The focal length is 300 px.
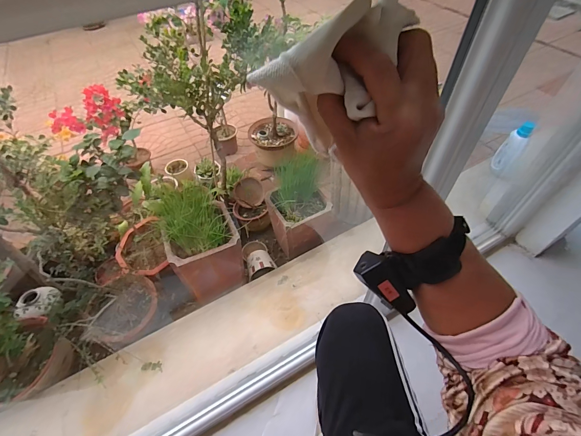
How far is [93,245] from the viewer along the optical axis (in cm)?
130.8

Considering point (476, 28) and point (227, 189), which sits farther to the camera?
point (227, 189)

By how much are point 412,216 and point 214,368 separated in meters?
0.98

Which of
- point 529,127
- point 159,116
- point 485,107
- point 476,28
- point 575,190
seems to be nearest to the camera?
point 476,28

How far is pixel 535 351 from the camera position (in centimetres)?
27.6

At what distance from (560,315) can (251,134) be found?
5.271 ft

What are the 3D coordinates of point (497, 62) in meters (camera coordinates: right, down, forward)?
(0.224, -0.168, 0.326)

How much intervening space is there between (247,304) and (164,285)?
452 millimetres

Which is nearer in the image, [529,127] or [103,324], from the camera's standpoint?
[103,324]

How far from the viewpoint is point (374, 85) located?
21.0cm

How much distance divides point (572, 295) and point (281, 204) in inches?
47.48

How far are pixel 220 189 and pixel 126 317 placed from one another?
0.66 metres

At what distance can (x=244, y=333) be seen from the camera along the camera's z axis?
1079 mm

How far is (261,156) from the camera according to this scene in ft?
5.52

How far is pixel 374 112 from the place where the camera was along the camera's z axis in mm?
223

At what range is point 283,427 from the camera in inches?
31.82

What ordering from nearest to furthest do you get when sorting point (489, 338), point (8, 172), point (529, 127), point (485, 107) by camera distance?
point (489, 338) < point (485, 107) < point (8, 172) < point (529, 127)

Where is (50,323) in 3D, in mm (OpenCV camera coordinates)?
(-736, 323, 928)

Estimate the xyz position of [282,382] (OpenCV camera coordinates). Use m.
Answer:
(-0.025, 0.479, 0.880)

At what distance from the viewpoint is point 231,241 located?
105.2cm

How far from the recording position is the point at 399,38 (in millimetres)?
219

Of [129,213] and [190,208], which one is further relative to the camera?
[129,213]

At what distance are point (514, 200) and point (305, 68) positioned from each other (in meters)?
1.11
